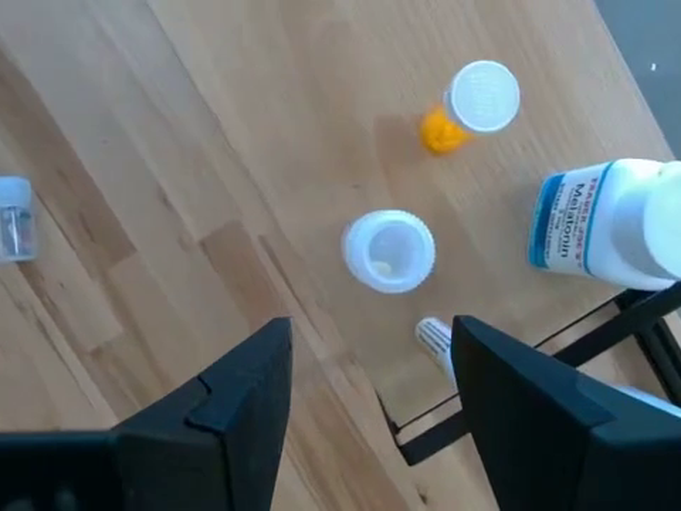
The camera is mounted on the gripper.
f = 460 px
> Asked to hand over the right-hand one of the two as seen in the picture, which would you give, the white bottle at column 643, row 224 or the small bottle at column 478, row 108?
the white bottle
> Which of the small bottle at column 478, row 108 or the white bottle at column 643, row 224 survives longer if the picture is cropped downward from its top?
the white bottle
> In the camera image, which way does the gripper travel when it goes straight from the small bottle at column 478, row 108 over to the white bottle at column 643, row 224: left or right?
right
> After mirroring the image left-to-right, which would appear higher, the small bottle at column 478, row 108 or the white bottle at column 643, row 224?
the small bottle
